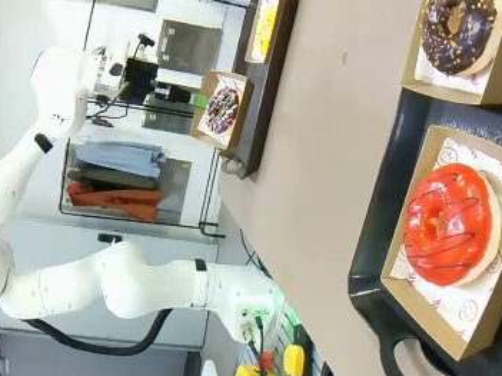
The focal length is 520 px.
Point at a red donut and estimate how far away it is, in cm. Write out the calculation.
Position in the image: (449, 228)
Edge pixels: (437, 285), (461, 164)
Size in the image = √((461 - 437)² + (285 - 164)²) = 123 px
Physical size ≈ 9.1 cm
Distance = focal length × physical size / size in the image = 520 × 9.1 / 123 = 38.5 cm
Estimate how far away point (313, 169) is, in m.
0.713
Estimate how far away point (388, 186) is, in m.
0.488
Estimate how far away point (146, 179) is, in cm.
437.9
